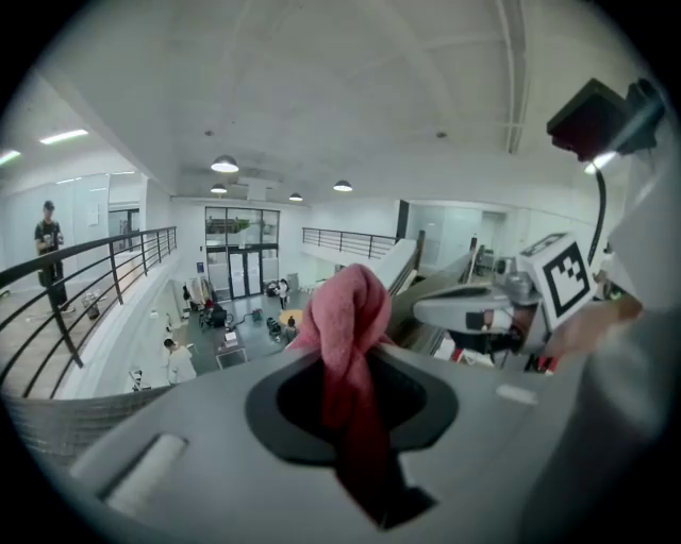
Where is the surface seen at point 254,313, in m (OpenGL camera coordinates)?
(-3.340, -1.912, -5.554)

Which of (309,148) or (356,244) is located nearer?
(309,148)

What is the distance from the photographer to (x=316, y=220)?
7.469m

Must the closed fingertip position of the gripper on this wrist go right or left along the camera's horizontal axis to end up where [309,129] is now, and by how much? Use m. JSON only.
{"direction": "left", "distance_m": 0.795}

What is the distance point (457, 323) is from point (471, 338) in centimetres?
5.0

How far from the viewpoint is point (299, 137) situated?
3.469 m

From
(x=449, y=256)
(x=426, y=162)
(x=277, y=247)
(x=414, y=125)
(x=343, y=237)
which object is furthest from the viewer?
(x=277, y=247)

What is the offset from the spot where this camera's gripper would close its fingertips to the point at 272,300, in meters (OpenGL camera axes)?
(-3.399, -1.713, -7.306)

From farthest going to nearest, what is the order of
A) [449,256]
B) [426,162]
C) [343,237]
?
[343,237], [449,256], [426,162]

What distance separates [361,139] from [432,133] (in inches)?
69.71

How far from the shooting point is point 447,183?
3284 millimetres

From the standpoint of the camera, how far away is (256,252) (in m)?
7.153

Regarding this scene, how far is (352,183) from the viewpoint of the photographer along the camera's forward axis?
5290 millimetres

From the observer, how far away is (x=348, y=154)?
4.294 m

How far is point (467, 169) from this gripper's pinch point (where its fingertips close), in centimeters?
457.5

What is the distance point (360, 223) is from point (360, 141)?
9.032ft

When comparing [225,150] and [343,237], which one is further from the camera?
[343,237]

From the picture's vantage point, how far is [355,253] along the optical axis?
5.912 m

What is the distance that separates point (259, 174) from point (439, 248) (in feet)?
24.232

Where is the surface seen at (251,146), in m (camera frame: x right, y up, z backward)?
(-2.572, 3.401, -3.574)

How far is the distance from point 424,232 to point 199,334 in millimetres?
7512

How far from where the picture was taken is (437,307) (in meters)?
0.156

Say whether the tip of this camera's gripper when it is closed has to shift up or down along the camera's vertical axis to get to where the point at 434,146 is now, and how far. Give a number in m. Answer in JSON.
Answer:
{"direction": "up", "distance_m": 2.983}

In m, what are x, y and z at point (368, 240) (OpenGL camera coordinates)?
(0.953, 0.845, -5.516)

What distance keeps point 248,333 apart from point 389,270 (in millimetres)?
4951

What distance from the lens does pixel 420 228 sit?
5459 mm

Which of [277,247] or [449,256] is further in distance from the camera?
[277,247]
